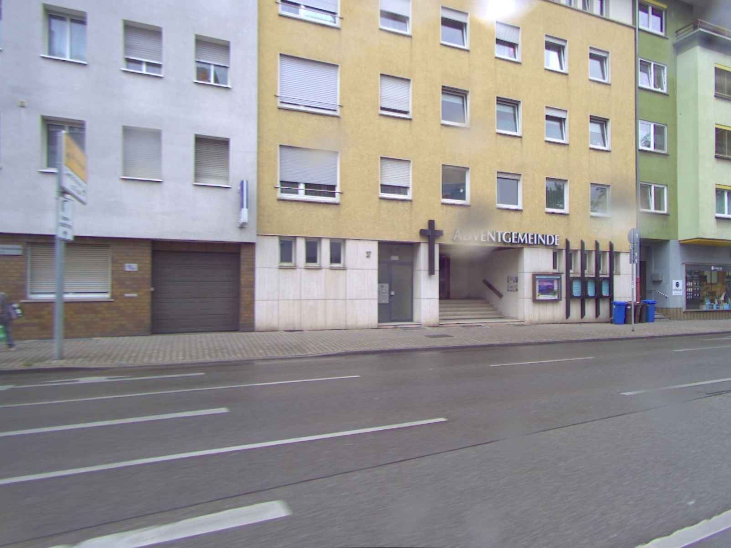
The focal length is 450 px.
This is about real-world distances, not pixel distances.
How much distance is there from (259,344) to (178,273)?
13.9 ft

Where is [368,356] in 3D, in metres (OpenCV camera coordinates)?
(0.11, 2.78, 15.74)

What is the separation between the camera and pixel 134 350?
10.7 meters

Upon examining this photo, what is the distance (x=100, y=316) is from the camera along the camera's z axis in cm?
1318

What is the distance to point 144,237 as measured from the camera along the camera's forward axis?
533 inches

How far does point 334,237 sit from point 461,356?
24.4 ft

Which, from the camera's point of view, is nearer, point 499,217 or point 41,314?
point 41,314

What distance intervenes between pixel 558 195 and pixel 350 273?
34.5 ft

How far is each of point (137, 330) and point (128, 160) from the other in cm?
476

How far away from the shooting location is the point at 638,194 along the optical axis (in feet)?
74.9

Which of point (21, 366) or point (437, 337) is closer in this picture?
point (21, 366)

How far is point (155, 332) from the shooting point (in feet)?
43.5

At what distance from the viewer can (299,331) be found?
13.9 m

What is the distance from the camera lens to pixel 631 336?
14.1m

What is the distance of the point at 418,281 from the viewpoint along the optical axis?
16585mm

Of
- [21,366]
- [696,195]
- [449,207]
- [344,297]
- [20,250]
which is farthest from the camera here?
[696,195]

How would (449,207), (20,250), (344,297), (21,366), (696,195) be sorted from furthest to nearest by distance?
(696,195) → (449,207) → (344,297) → (20,250) → (21,366)

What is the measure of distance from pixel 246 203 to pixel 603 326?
13.3m

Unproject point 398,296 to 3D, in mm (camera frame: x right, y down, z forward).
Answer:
(1276, 802, 17014)

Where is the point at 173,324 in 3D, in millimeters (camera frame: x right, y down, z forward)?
(-5850, 1475, 14117)

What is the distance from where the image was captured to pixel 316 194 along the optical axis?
15380 mm

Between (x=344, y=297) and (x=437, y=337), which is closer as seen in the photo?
(x=437, y=337)

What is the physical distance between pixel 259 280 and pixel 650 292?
62.8 feet
